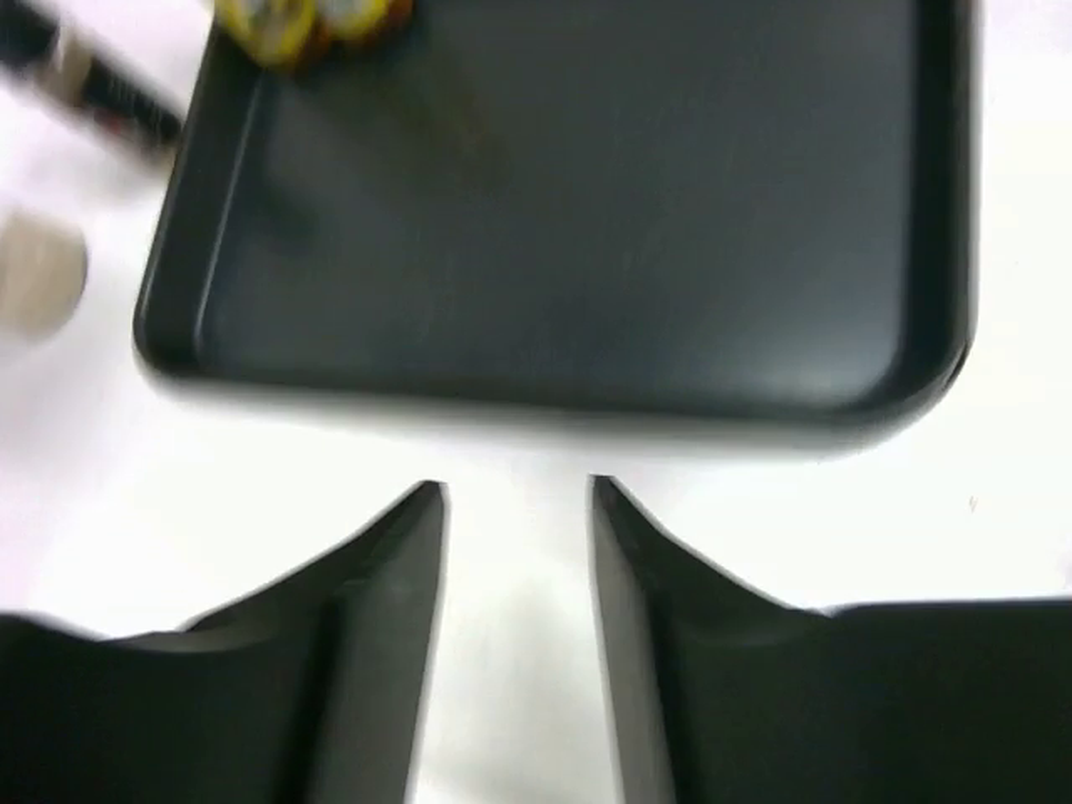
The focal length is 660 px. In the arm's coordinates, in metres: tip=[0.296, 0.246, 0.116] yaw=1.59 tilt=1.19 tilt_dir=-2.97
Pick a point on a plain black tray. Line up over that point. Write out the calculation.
Plain black tray: pixel (694, 208)
Spot straight below the gripper: (621, 533)
Error right in the picture ≈ 0.035 m
Error up in the picture ≈ 0.121 m
Picture right, in the arm's axes = (cos(yaw), sin(yaw)) = (cos(1.59), sin(1.59)) = (-0.019, 1.000)
Picture up, in the arm's axes = (-sin(yaw), cos(yaw)) = (-1.000, -0.019)
Move = error right × picture right + error up × picture up = 0.035 × (-0.019, 1.000) + 0.121 × (-1.000, -0.019) = (-0.122, 0.033) m
Target = tip + move = (0.296, 0.246) + (-0.122, 0.033) = (0.174, 0.279) m
Distance to move = √((-0.122)² + 0.033²) = 0.126 m
Already lined up (within 0.02 m)? 0.126 ≥ 0.02, so no
